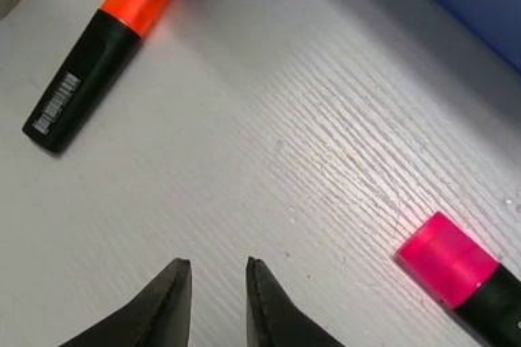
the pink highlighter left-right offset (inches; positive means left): -4.0
